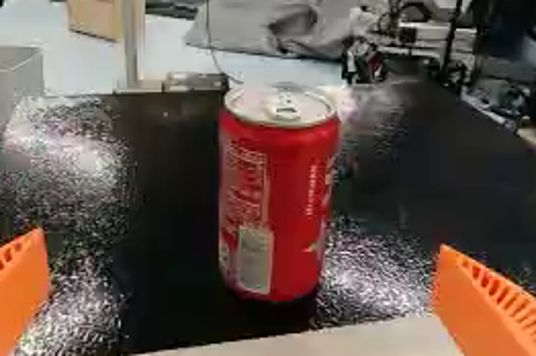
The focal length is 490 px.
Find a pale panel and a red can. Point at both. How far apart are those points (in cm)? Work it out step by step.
Pale panel: at (252, 256), depth ≈ 24.7 cm
Red can: at (279, 201), depth ≈ 22.8 cm
Difference in the image plane ≈ 3.3 cm
Depth difference = 24.7 - 22.8 = 1.9 cm
Total distance = sqrt(difference in the image plane^2 + depth difference^2) = sqrt(3.3^2 + 1.9^2) = 3.8 cm
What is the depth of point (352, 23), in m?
2.380
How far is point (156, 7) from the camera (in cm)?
470.6
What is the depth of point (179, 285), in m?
0.276
